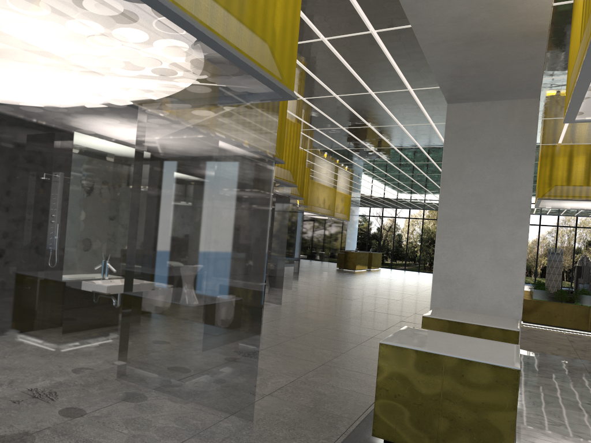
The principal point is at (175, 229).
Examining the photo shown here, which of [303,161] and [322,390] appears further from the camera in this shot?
[303,161]

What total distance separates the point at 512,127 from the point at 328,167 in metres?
15.0

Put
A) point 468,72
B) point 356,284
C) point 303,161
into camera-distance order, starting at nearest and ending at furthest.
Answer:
1. point 468,72
2. point 303,161
3. point 356,284

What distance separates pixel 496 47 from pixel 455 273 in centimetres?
479

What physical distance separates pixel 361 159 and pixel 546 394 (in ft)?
48.8

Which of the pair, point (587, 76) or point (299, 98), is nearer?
point (587, 76)

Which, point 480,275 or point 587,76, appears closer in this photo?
point 587,76

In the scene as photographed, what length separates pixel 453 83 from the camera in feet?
30.3

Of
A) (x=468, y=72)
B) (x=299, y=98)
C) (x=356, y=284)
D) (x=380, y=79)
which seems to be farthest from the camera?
(x=356, y=284)

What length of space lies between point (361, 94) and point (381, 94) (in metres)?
0.47

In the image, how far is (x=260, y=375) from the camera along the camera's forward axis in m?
7.80

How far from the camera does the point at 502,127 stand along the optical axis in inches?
393

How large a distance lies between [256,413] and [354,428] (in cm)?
115

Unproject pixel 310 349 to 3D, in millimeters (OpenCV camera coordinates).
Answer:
(2689, 2427, 9888)

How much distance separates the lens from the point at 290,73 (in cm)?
571

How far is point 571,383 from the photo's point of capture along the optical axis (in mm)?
8991

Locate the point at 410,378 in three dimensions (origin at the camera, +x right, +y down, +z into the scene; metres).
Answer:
(2.50, 1.59, 5.26)

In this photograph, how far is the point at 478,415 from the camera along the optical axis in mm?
4898

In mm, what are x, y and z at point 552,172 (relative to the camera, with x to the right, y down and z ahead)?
(12076, -1805, 15801)

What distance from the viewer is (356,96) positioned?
40.7ft

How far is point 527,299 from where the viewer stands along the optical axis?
16293 mm

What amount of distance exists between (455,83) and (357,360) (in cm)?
553

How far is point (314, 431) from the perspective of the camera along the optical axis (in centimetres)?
570
